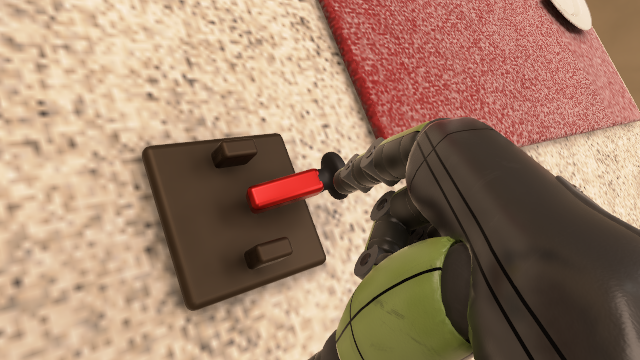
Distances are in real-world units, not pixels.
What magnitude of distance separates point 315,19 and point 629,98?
0.727 m

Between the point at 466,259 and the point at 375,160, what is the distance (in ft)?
0.283

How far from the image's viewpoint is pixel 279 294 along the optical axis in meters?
0.276

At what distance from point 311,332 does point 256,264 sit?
67 mm

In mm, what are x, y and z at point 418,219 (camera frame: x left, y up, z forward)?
(-39, -16, 173)

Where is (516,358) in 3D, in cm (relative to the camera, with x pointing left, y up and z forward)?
(-3.3, -3.0, 7.2)

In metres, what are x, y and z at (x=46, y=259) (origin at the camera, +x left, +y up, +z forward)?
(0.135, -0.039, 0.213)

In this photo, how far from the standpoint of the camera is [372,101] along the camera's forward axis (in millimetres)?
382

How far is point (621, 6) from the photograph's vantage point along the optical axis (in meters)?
3.538

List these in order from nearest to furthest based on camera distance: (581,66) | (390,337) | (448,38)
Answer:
1. (390,337)
2. (448,38)
3. (581,66)

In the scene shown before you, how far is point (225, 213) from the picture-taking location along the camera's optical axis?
263mm

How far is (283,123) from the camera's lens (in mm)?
332

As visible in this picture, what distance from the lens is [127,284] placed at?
9.02 inches

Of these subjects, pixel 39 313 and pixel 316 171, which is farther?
pixel 316 171

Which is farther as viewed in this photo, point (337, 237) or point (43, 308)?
point (337, 237)

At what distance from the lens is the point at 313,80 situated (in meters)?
0.369

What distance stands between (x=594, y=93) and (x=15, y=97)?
0.797m

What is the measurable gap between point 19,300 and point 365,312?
180 millimetres

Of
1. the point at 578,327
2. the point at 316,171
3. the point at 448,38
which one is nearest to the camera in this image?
the point at 578,327

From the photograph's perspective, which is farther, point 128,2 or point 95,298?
point 128,2

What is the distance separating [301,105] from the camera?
350 millimetres

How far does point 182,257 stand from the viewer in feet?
0.783

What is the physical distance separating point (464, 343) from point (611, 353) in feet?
0.113
